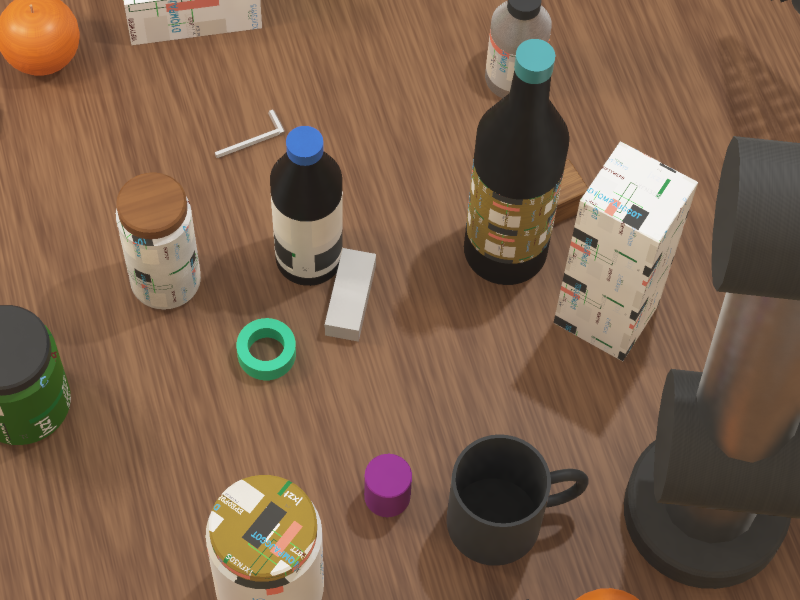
**Question:** Please tell me the depth of the bottle at (507, 37) as seen from the camera.
a) 1.67 meters b) 0.81 meters c) 3.43 meters d) 0.40 meters
**Answer:** a

**Question:** Work out how far the mug at (503, 496) is from the camera's viewpoint.
a) 2.99 meters b) 0.42 meters c) 1.56 meters d) 0.81 meters
**Answer:** c

**Question:** How far apart are point (44, 373) and point (674, 531) in real space, point to point?
a) 0.25 meters b) 0.53 meters
**Answer:** b

**Question:** Under 4 meters from the camera, the block at (350, 294)?
a) No b) Yes
**Answer:** b

**Question:** Quick one: point (44, 373) nearer the lens than point (719, 118)?
a) Yes b) No
**Answer:** a

**Question:** Give the depth of point (477, 310) relative to the camera.
a) 0.92 meters b) 1.64 meters
**Answer:** b

